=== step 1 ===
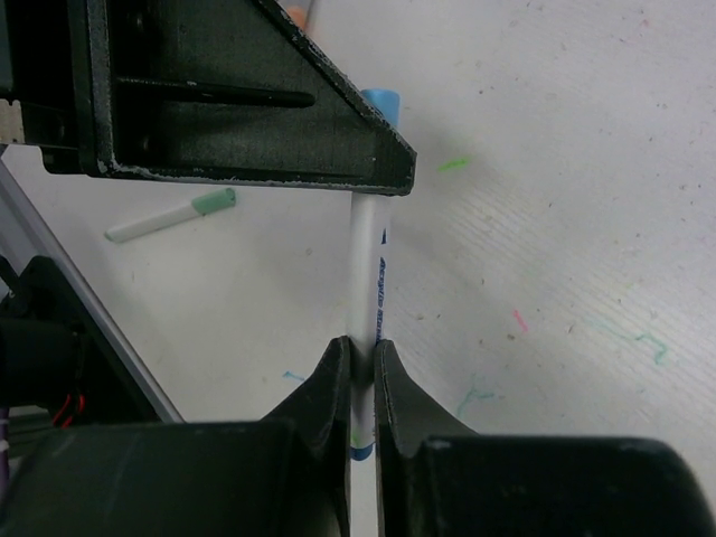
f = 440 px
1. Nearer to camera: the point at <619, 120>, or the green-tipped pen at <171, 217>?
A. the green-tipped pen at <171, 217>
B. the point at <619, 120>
B.
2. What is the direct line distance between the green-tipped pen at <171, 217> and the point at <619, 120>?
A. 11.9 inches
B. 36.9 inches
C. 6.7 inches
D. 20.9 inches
A.
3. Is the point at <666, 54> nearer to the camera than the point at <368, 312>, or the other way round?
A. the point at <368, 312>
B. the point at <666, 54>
A.
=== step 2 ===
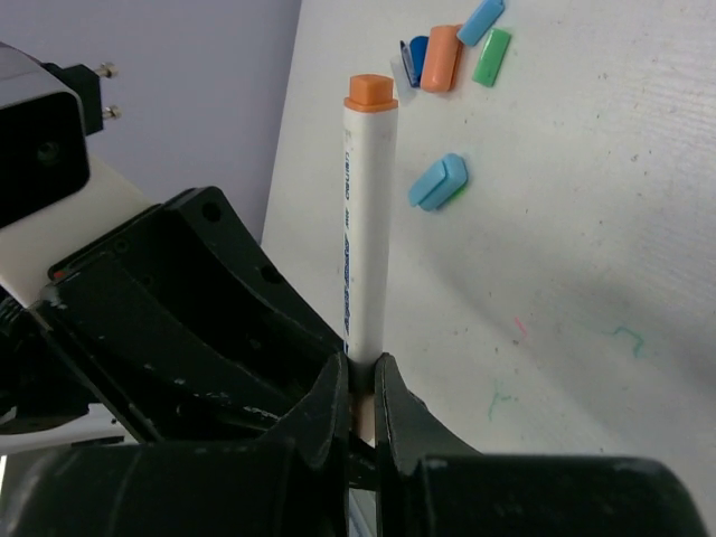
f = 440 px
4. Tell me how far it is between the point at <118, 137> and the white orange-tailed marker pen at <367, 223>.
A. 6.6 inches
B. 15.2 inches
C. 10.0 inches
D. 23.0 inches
D.
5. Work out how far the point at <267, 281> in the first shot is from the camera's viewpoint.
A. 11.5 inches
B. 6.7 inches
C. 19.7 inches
A.
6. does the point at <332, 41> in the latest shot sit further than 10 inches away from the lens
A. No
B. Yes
B.
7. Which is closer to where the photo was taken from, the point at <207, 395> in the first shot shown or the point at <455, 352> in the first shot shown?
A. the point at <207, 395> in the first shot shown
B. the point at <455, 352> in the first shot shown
B.
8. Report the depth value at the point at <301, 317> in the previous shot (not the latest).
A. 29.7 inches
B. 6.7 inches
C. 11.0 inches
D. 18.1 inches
C.
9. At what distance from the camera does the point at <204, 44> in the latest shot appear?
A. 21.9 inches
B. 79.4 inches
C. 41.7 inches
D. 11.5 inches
A.
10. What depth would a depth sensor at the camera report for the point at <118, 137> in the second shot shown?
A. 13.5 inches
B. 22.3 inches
B.
